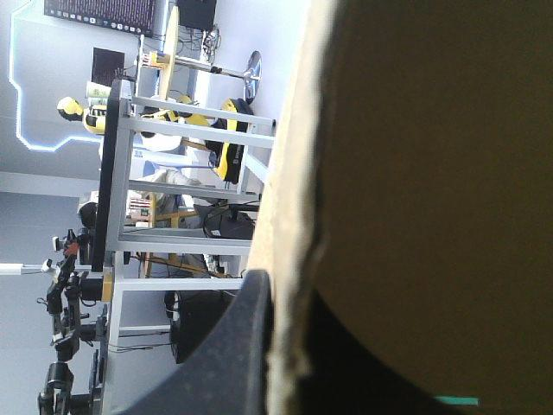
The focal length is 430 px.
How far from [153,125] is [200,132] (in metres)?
0.212

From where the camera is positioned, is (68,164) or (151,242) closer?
(151,242)

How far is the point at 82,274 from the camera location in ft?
7.123

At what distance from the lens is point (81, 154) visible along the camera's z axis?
19.754ft

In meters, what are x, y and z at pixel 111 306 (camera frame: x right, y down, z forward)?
(-0.801, 0.595, 2.131)

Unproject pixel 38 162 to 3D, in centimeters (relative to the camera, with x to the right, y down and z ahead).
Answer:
(-320.4, -33.2, 589.7)

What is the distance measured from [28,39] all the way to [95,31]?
0.808 metres

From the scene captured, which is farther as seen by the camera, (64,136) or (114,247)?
(64,136)

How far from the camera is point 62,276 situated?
2.091 meters

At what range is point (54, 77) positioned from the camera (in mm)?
5678

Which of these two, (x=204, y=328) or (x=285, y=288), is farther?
(x=204, y=328)

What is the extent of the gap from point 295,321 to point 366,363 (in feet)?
0.065

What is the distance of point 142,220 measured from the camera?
11.787ft

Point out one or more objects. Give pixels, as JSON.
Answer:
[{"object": "board", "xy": [431, 198]}]

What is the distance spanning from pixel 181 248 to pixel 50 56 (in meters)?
4.617

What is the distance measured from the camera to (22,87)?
220.58 inches

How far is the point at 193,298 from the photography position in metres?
2.462

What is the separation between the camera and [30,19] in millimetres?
5476
